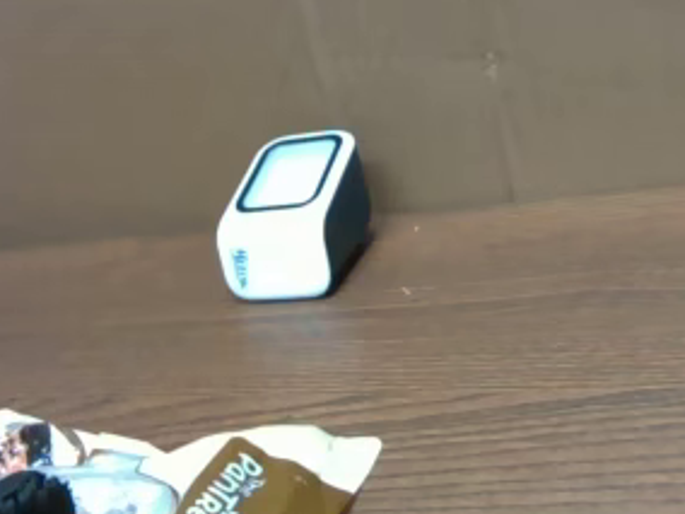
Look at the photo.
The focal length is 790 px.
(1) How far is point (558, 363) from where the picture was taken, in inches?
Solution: Roughly 16.8 in
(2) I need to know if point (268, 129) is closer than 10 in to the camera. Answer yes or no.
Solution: No
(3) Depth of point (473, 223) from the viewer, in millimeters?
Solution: Roughly 624 mm
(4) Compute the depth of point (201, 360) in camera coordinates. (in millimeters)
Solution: Roughly 553 mm
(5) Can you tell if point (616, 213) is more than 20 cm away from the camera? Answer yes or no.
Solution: Yes
